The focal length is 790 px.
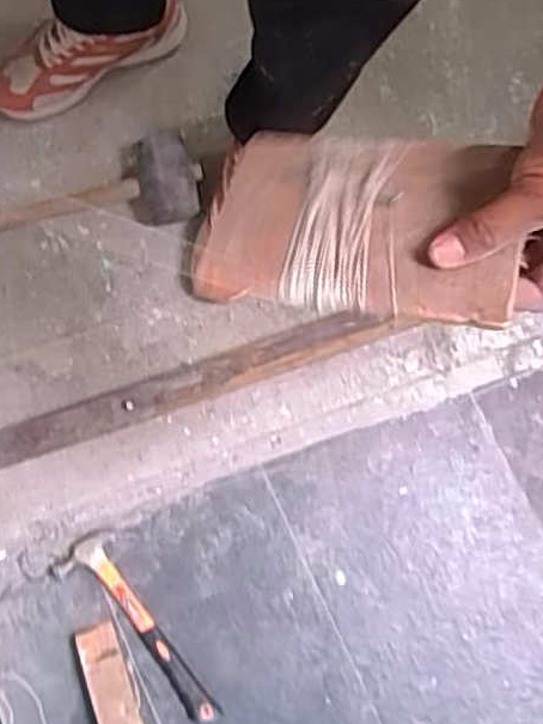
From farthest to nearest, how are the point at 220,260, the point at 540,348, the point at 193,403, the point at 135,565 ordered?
the point at 540,348
the point at 135,565
the point at 193,403
the point at 220,260

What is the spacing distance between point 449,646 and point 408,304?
0.828 metres

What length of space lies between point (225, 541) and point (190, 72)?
0.657 metres

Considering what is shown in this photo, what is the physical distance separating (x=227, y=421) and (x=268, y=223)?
0.559 m

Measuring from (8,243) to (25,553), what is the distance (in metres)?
0.428

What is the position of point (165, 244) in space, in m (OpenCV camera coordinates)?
(-0.143, -0.157, 1.036)

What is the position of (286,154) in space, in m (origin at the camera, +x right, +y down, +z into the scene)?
(0.008, -0.134, 0.509)

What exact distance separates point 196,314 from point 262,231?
558 millimetres

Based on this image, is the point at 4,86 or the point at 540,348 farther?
the point at 540,348

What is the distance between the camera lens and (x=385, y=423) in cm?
117.4

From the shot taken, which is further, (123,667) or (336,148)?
(123,667)

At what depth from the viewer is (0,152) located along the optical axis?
3.409 ft

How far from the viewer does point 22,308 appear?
1002 mm

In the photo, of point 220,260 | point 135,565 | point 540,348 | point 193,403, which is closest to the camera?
point 220,260

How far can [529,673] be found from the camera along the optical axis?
114.4 centimetres

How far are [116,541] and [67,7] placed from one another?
2.285 ft

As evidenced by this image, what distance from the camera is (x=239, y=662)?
1098 mm

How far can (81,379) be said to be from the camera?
0.999 meters

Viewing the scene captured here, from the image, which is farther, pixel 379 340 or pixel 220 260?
pixel 379 340

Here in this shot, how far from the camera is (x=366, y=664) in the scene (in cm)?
111.8

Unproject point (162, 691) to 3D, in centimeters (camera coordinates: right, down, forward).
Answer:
(-14.9, 43.3, 106.8)

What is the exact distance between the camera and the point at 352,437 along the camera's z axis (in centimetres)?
116.8

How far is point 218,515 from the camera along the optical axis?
1.124 meters
